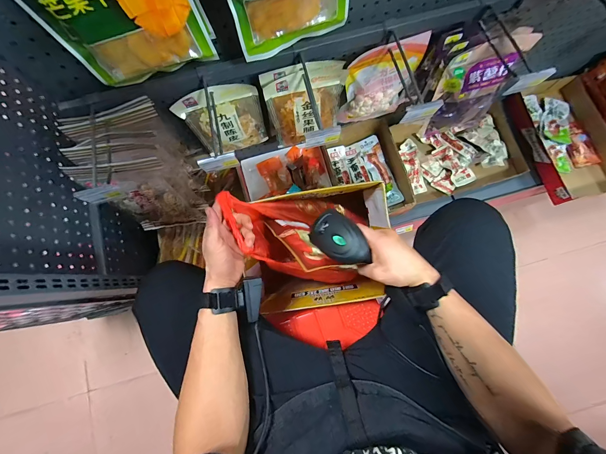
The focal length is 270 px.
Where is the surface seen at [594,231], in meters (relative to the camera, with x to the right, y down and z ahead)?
(1.103, 0.017, 1.018)

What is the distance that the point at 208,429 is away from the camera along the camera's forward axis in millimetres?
322

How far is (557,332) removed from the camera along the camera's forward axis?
1.16 metres

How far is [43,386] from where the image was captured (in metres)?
1.13

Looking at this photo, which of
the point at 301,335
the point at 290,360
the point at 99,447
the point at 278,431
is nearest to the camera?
the point at 278,431

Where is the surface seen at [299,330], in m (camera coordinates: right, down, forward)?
(-0.007, 0.217, 0.563)

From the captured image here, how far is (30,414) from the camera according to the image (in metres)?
1.10

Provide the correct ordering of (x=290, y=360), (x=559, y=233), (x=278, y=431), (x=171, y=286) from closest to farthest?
(x=278, y=431), (x=290, y=360), (x=171, y=286), (x=559, y=233)

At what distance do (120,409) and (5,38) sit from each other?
43.51 inches

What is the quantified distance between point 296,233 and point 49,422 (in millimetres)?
1496

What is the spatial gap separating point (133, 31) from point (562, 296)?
162.0 centimetres

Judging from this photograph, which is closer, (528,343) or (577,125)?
(577,125)

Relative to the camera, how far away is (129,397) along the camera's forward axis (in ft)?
3.21

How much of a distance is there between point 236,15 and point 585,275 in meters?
1.48

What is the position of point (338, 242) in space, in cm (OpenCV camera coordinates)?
(5.1, 2.2, 38.4)

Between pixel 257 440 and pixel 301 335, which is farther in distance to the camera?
pixel 301 335

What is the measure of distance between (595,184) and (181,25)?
1278 millimetres

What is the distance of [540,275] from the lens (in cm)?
116.0

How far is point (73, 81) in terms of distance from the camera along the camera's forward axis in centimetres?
47.0

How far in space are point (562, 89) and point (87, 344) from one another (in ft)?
6.36

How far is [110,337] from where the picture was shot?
98.7 centimetres

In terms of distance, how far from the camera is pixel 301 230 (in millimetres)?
501
